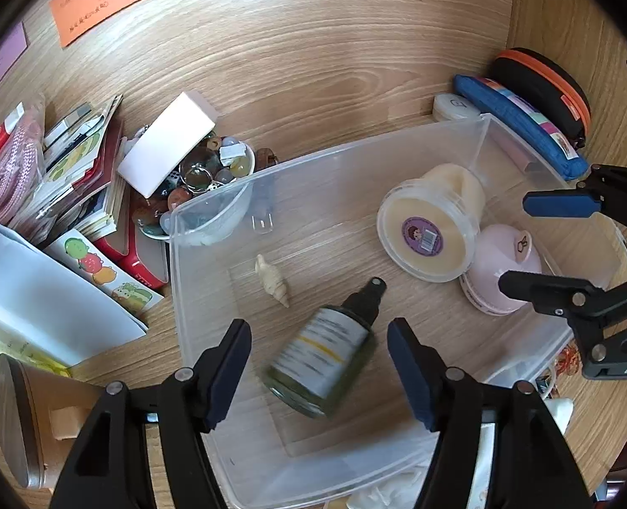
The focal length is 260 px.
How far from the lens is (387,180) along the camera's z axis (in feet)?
0.597

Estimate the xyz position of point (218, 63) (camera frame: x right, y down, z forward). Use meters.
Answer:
(-0.081, -0.162, 0.164)

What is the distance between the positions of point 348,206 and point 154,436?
0.240 metres

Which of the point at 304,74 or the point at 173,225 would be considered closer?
the point at 173,225

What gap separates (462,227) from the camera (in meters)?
0.122

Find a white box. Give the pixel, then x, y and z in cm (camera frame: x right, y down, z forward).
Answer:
(169,146), at (-9.5, -7.1, 14.0)

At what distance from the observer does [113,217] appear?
0.124 meters

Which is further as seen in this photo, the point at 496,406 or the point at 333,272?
the point at 333,272

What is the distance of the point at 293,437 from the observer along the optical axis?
0.433ft

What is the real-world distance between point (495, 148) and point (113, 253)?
1.013 feet

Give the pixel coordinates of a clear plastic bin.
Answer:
(264, 440)

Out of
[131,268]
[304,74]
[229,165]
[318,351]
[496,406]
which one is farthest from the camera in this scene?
[304,74]

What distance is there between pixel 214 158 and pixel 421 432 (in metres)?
0.244

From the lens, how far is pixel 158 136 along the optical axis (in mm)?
132

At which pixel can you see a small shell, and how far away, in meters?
(272, 281), 0.175 meters

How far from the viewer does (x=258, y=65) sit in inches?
7.06

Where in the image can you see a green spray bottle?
[320, 360]

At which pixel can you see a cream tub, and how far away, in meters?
[429,230], 0.139 meters

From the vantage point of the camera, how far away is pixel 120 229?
14.5 cm

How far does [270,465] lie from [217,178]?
20.2 centimetres

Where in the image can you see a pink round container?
[501, 268]

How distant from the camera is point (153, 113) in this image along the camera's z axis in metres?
0.169

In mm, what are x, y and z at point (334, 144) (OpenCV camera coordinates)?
(23, -125, 272)
